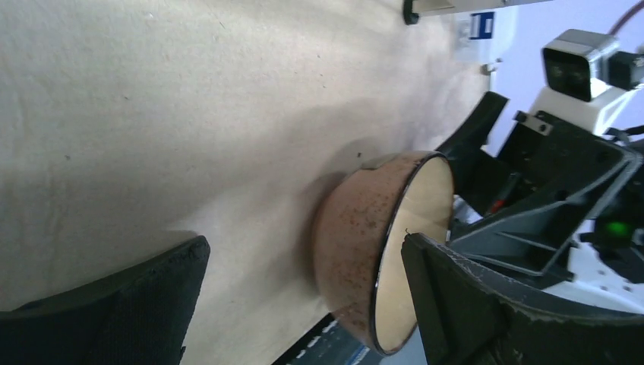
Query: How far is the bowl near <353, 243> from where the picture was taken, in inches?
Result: ~6.7 inches
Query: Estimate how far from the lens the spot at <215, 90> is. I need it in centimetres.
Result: ~14.1 centimetres
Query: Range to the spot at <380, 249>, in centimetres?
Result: ~15.6 centimetres
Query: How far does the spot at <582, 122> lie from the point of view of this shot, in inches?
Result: ~9.4 inches
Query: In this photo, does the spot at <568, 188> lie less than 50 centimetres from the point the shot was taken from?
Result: yep
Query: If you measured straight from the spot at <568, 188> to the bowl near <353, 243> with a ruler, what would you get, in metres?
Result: ~0.152 metres
